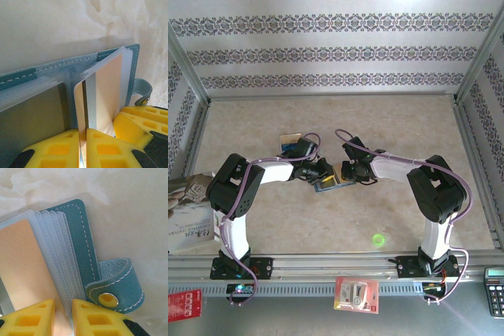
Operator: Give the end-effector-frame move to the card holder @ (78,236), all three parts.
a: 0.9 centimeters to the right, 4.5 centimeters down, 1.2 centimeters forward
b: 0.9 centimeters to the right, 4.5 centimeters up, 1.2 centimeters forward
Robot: b
